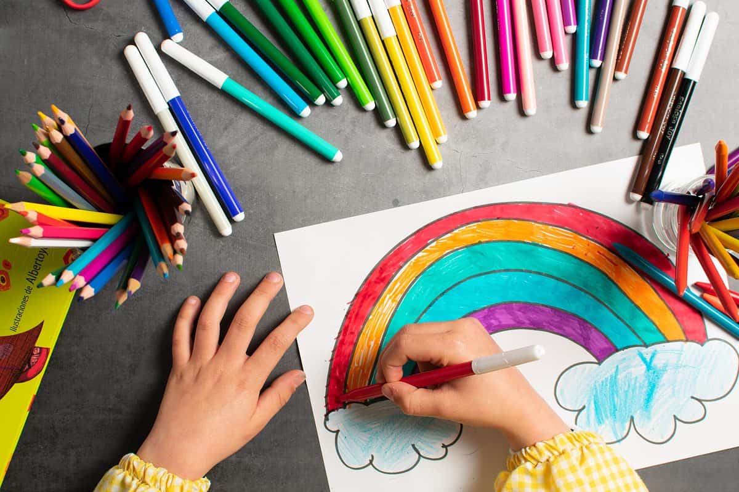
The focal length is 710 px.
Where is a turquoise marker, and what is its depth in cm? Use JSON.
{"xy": [250, 100], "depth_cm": 50.3}
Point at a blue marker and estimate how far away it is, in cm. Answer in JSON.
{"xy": [188, 127], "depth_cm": 49.5}
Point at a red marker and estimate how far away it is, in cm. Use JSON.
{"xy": [454, 372], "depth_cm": 43.2}
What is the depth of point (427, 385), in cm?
45.3
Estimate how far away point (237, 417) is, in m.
0.483
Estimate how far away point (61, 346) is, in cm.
50.5
